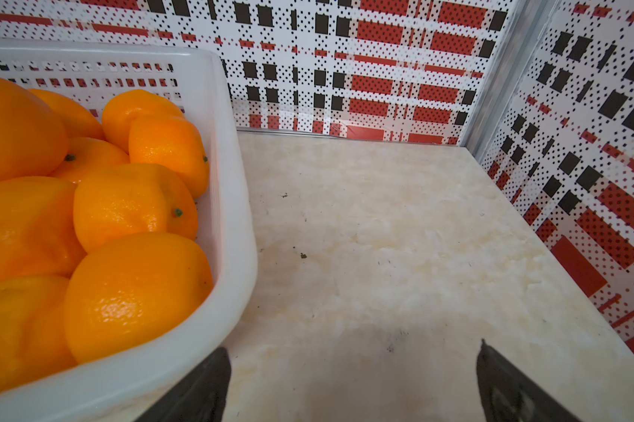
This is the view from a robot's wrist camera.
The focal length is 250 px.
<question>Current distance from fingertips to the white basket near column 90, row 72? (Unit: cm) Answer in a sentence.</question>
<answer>Right now, the white basket near column 90, row 72 is 36.9 cm from the gripper tips.</answer>
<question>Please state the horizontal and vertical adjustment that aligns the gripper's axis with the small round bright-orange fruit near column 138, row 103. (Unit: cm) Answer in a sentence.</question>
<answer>Aligning the claw with the small round bright-orange fruit near column 138, row 103 in the end effector's frame takes 20.2 cm to the left and 7.4 cm up.</answer>
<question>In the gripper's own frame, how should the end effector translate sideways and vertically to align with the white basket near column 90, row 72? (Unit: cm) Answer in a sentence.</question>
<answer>Aligning the claw with the white basket near column 90, row 72 in the tool frame takes 27.0 cm to the left and 10.0 cm up.</answer>
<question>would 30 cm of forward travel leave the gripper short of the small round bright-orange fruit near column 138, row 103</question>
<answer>no</answer>
